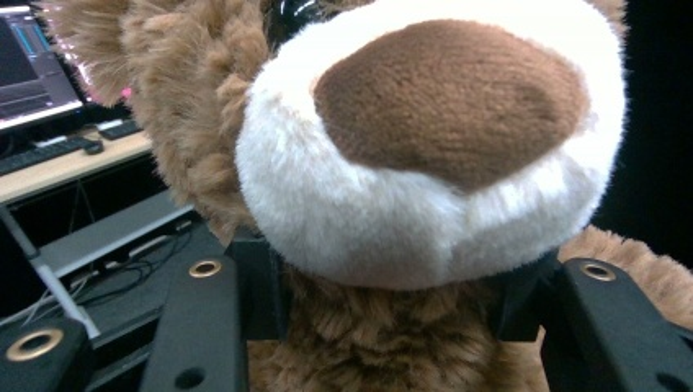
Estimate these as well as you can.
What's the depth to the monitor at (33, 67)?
131.6 centimetres.

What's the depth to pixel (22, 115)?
130.1 centimetres.

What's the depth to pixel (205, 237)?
202.9 centimetres.

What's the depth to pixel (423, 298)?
7.7 centimetres.

